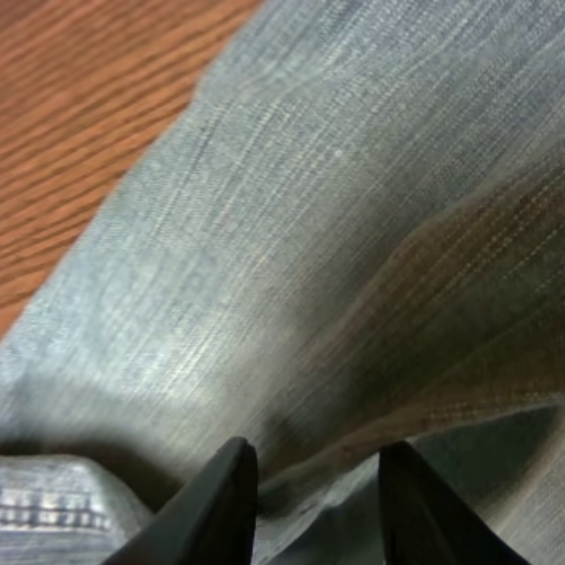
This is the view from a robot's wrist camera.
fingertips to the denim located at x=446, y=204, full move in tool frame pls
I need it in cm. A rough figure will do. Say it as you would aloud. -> Right by three centimetres, up by four centimetres, forward by five centimetres.
